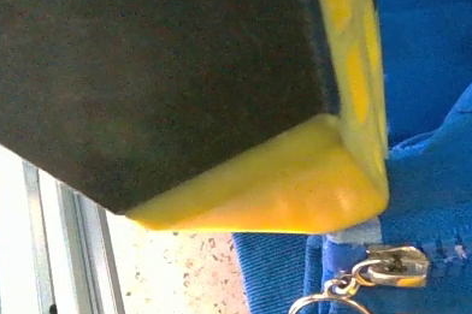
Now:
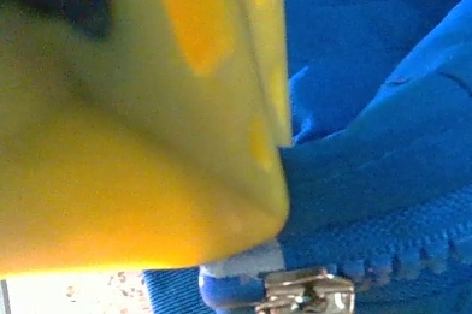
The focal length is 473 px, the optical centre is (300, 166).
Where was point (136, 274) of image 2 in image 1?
[226, 241]
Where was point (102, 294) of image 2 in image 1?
[195, 257]
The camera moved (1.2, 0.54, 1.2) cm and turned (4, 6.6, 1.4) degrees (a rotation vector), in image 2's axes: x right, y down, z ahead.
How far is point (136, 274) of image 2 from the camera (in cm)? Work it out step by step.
Same point in image 1: (226, 241)
Lens distortion: small
Corrected for the turn = (226, 241) rotated by (-4, -6.6, -1.4) degrees = (170, 280)
Disparity in x = 170 - 136 = 34 px
Pixels from centre = 170 - 300 = -130 px
Depth = (focal length * move right - pixels from centre * move ahead) / disparity = (473 * 1.2 - (-130) * 1.2) / 34 = (567.6 - (-156)) / 34 = 723.6 / 34 = 21.3 cm
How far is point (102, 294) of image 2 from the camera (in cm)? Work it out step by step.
Same point in image 1: (195, 257)
Lens distortion: small
Corrected for the turn = (195, 257) rotated by (-4, -6.6, -1.4) degrees = (137, 299)
Disparity in x = 137 - 102 = 35 px
Pixels from centre = 137 - 300 = -163 px
Depth = (focal length * move right - pixels from centre * move ahead) / disparity = (473 * 1.2 - (-163) * 1.2) / 35 = (567.6 - (-195.6)) / 35 = 763.2 / 35 = 21.8 cm
